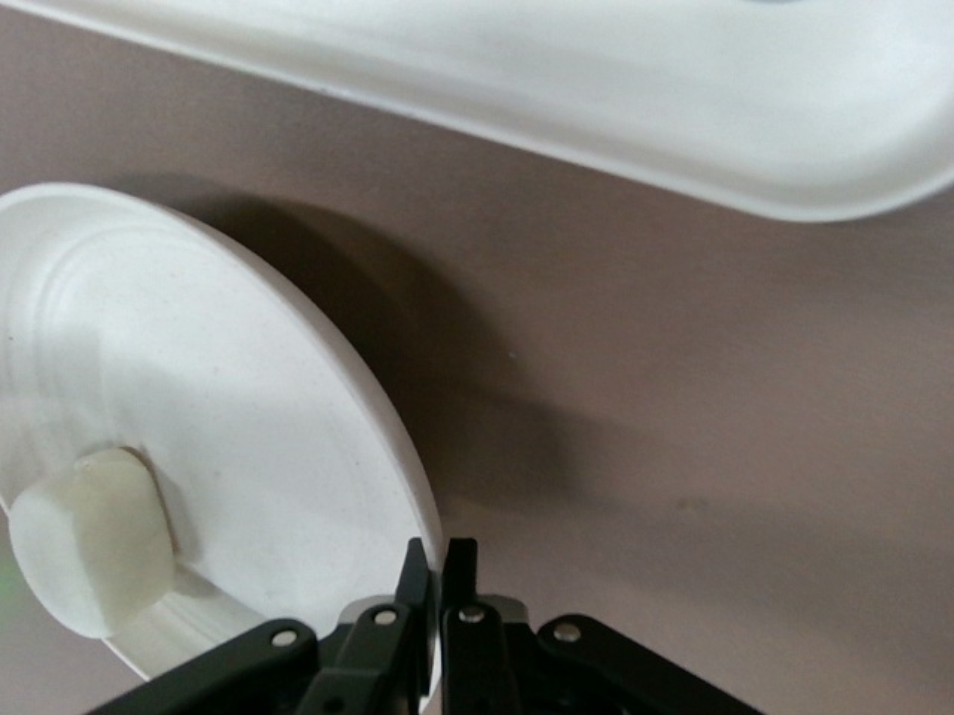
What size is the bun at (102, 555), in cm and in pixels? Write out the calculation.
Physical size ≈ 6.2 cm
Edges: (60, 472), (135, 618)
Size in the image = √((135 − 60)² + (618 − 472)²) = 164 px
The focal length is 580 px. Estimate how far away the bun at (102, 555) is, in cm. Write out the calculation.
Distance = focal length × physical size ÷ size in the image = 580 × 6.2 ÷ 164 = 21.9 cm
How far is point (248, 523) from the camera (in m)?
0.211
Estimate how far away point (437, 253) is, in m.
0.159
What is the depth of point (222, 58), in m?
0.152
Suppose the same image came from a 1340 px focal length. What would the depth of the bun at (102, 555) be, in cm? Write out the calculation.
Distance = focal length × physical size ÷ size in the image = 1340 × 6.2 ÷ 164 = 50.7 cm
